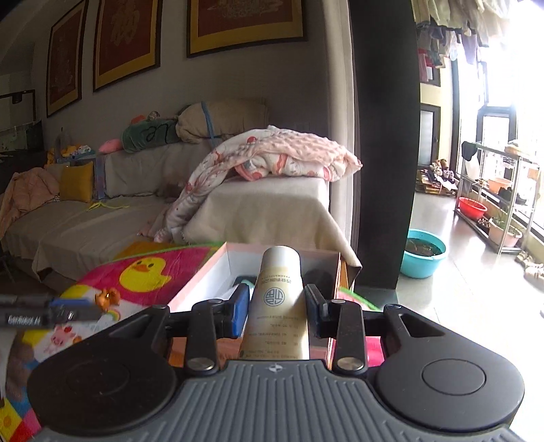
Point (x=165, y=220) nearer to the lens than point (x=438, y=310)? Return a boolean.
true

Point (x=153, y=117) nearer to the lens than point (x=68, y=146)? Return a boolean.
true

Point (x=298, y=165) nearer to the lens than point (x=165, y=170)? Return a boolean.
true

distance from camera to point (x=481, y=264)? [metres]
~1.31 m

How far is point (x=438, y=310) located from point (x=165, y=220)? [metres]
~1.23 m

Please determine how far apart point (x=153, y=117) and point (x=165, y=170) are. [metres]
~0.36 m

